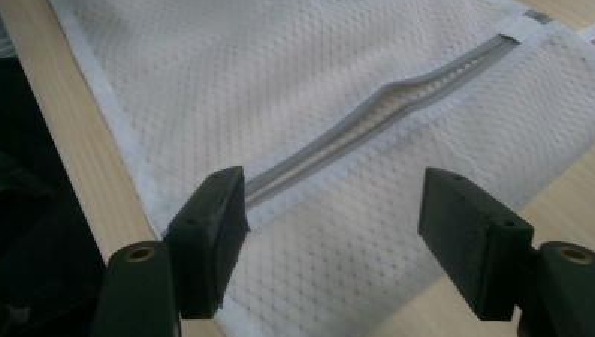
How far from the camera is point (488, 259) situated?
0.068 meters

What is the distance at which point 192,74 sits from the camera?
0.677 feet

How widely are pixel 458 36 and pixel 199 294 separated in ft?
0.761

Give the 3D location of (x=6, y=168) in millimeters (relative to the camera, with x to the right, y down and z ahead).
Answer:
(-200, 0, 225)

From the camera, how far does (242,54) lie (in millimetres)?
212

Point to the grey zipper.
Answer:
[344, 134]

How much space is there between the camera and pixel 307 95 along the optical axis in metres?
0.198

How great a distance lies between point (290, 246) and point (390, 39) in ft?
0.508

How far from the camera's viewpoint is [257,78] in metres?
0.203

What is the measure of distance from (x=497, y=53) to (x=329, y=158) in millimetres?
139

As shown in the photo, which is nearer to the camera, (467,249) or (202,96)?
(467,249)

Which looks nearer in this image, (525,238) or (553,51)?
(525,238)

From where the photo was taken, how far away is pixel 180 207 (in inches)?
6.51

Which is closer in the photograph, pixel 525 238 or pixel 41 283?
pixel 525 238

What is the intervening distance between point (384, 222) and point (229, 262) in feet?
0.324

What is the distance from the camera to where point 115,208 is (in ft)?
0.555

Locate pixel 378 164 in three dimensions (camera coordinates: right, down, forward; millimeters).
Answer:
(44, -2, 176)

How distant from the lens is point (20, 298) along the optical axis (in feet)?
0.589
